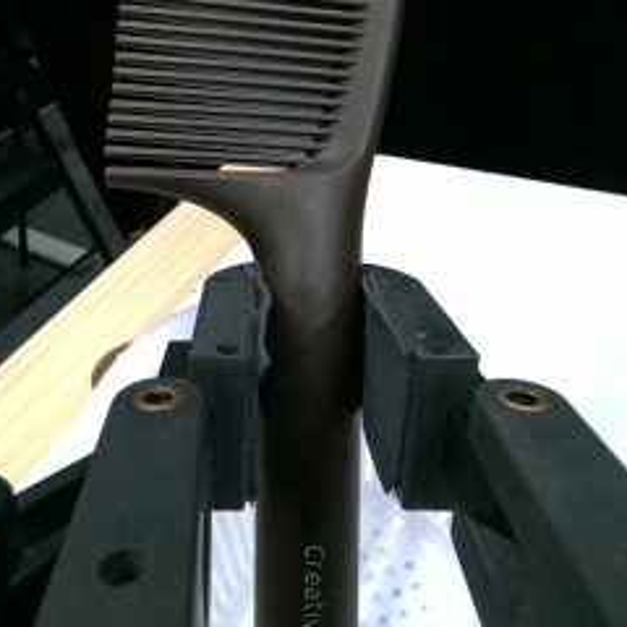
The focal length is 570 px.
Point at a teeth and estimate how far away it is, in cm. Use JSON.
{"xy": [233, 66], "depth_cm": 9.9}
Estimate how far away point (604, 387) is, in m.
0.274
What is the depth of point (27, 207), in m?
1.003
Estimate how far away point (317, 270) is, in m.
0.099
